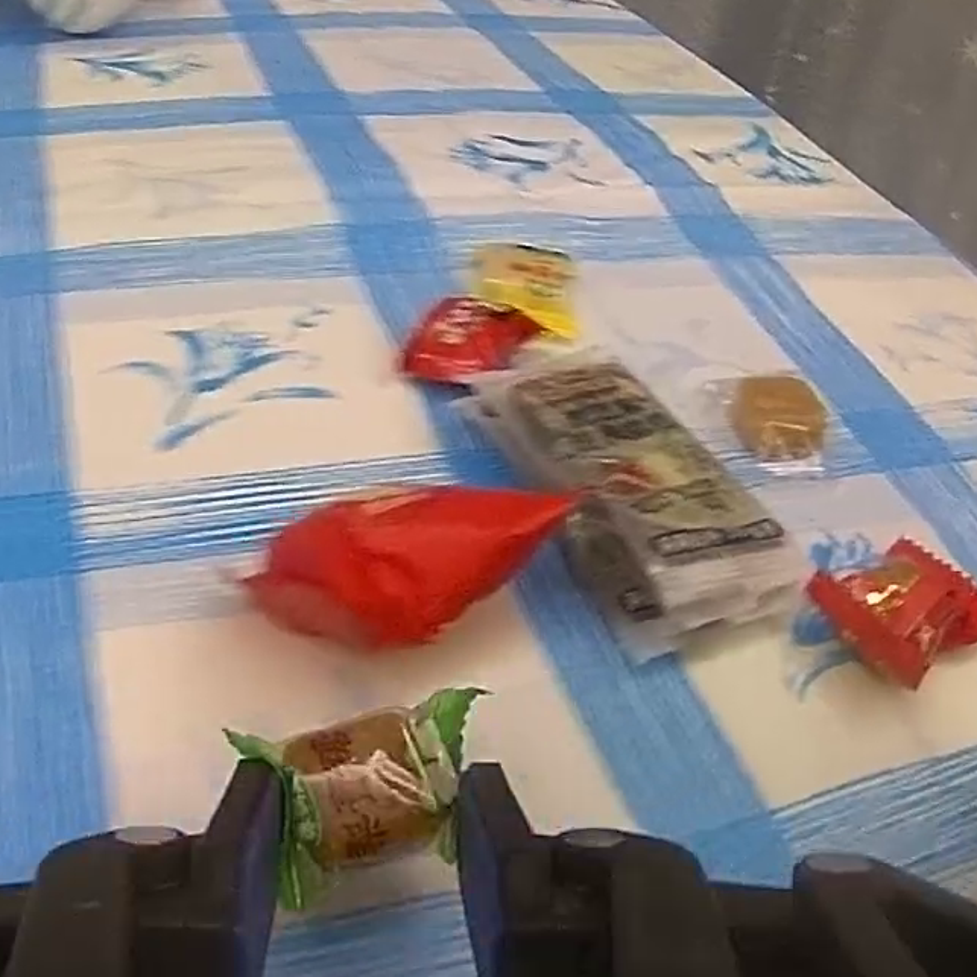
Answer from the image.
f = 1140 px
Side to side, the width of the small red packet at <383, 569> is about 1.2 inches.
Physically, the small red packet at <383, 569> is about 2.1 inches in length.
